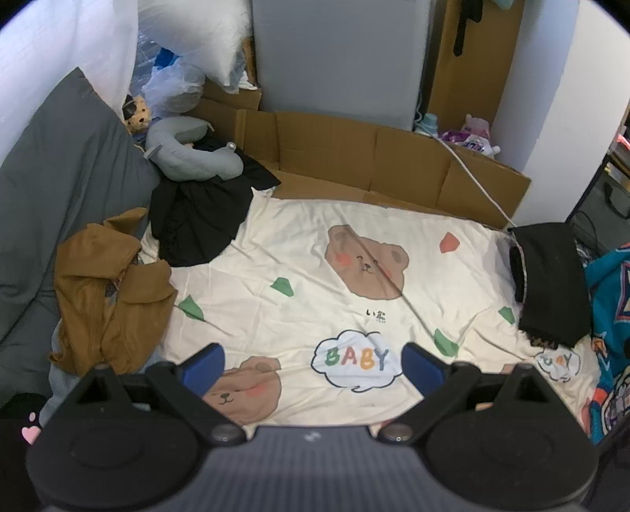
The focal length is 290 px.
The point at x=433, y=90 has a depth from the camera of 77.3 centimeters.
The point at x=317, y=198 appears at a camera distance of 82.9 centimeters.
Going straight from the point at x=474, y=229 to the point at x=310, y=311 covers 51.5 centimeters.
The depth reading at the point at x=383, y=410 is 47.0 centimeters.
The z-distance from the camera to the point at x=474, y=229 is 72.0 centimeters.
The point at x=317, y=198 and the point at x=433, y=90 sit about 56.0 centimeters from each other.
